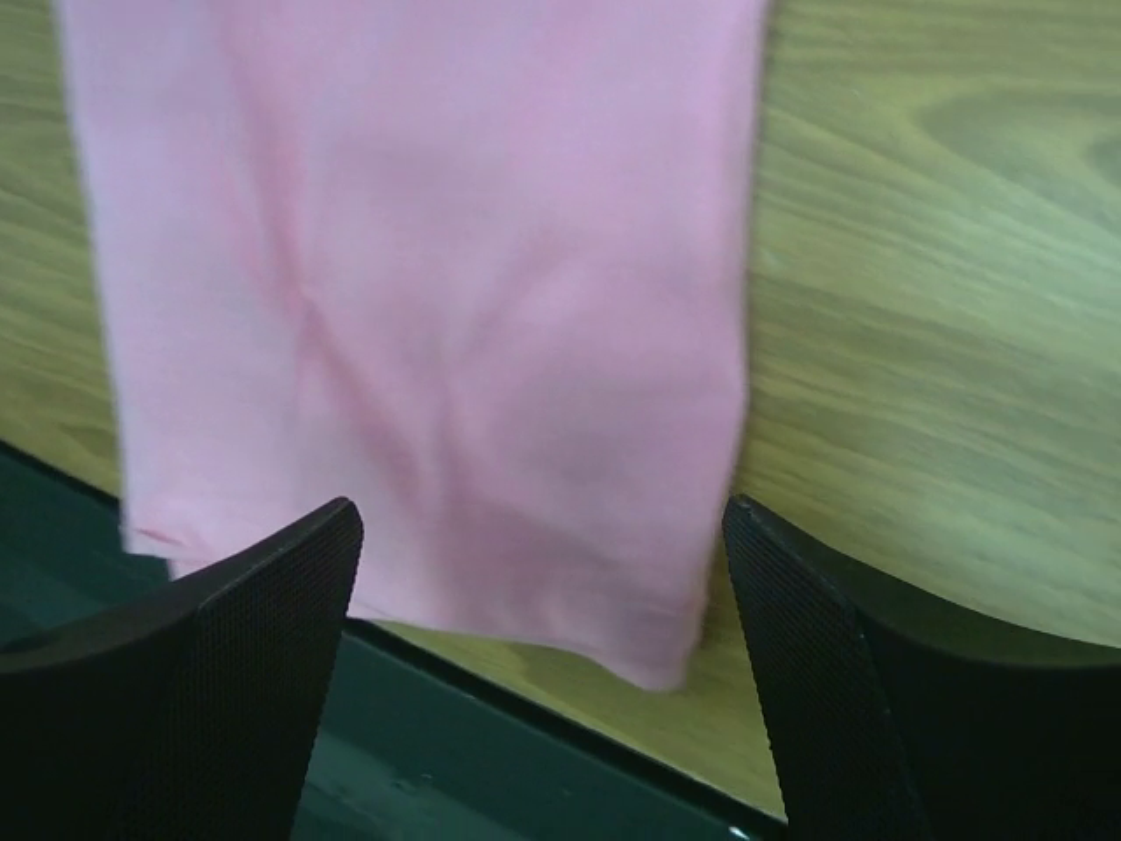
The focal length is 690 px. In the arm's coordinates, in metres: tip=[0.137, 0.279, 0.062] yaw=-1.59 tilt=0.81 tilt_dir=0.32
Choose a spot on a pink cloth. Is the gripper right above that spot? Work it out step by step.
Pink cloth: at (417, 244)
Spot straight below the gripper: (598, 474)
Offset right in the image ≈ -0.051 m
Offset up in the image ≈ 0.065 m
Image right, in the arm's axes = (cos(yaw), sin(yaw)) = (cos(-1.59), sin(-1.59)) = (-0.019, -1.000)
Image up, in the arm's axes = (-sin(yaw), cos(yaw)) = (1.000, -0.019)
Move = offset right * image right + offset up * image up = -0.051 * (-0.019, -1.000) + 0.065 * (1.000, -0.019) = (0.066, 0.050) m
Goal = tip + move = (0.137, 0.279) + (0.066, 0.050) = (0.203, 0.329) m
Distance to move = sqrt(0.066^2 + 0.050^2) = 0.083 m
Lined up (within 0.02 m)? 0.083 >= 0.02, so no
